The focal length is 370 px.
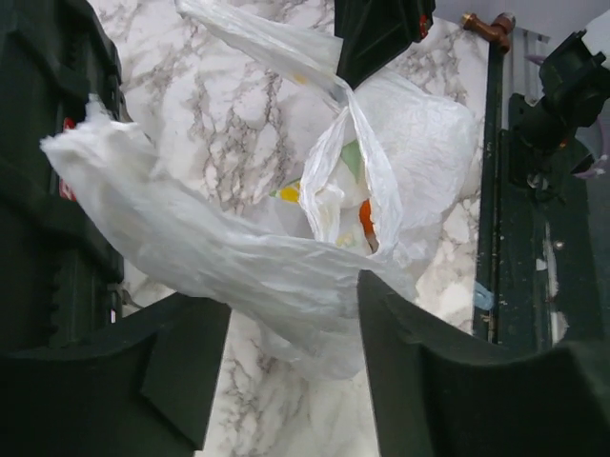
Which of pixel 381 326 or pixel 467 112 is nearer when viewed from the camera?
pixel 381 326

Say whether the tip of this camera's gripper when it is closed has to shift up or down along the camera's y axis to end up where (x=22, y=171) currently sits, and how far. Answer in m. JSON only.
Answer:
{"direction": "up", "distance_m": 0.053}

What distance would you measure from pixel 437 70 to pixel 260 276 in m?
0.622

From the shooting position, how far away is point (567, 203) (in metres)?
0.512

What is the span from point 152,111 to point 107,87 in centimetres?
13.7

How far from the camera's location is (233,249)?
0.118 metres

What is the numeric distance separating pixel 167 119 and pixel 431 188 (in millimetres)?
344

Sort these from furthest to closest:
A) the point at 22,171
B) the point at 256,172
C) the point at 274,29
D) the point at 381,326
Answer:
1. the point at 256,172
2. the point at 274,29
3. the point at 22,171
4. the point at 381,326

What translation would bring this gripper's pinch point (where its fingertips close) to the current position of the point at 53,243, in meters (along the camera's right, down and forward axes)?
(-0.144, -0.013, 0.069)

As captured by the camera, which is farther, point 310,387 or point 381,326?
point 310,387

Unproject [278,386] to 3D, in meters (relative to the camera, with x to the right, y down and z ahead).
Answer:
(-0.026, 0.140, 0.341)

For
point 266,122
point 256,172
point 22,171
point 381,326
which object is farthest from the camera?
point 266,122

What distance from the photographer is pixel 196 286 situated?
115 millimetres

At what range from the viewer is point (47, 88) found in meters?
0.253

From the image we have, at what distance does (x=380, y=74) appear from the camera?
1.092ft

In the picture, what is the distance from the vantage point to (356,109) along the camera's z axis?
30.9 centimetres

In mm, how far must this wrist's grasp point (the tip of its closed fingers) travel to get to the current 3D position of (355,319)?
30

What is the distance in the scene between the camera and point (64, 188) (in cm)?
24.5

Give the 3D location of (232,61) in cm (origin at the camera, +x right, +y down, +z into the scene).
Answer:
(-11.3, -25.7, 55.4)

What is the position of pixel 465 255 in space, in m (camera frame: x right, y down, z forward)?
(0.189, 0.027, 0.445)

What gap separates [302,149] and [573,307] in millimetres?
375

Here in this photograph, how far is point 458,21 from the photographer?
715 mm

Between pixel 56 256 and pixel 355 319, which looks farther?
pixel 56 256

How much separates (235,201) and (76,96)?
19.4 cm

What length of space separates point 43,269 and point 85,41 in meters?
0.225

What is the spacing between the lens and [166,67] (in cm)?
52.7

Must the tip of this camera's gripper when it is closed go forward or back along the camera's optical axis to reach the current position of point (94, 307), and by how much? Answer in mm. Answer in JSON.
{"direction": "forward", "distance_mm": 89}
